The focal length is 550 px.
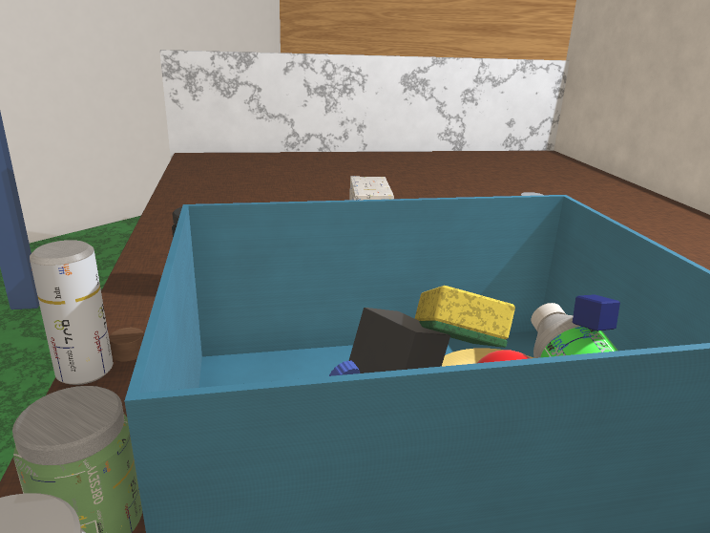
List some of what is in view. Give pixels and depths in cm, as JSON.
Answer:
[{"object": "can", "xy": [73, 310], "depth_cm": 50.2}, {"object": "sponge", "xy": [466, 315], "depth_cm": 42.5}, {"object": "block", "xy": [595, 312], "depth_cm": 43.6}, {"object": "jar", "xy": [81, 459], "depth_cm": 33.5}]

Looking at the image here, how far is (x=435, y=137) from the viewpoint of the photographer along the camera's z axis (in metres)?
1.600

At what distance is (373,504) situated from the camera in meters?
0.308

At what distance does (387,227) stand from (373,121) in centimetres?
105.2

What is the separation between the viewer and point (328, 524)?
1.008 ft

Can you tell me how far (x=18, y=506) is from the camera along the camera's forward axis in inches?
9.81

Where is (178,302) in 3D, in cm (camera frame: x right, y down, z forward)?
(-13.3, 2.7, 41.6)

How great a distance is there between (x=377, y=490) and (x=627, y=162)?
51.40 inches

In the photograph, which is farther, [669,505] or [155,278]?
[155,278]

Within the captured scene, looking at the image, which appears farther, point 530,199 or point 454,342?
point 454,342

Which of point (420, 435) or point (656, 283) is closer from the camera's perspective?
point (420, 435)

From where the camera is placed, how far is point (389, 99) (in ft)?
5.027

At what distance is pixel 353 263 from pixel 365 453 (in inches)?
11.81

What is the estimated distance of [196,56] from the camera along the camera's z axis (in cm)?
139.8

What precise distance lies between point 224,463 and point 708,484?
1.023ft

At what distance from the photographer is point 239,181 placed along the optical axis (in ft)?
4.049

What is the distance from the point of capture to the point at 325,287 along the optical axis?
22.77 inches

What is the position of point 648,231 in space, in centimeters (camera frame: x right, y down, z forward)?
(54.3, -6.5, 101.3)
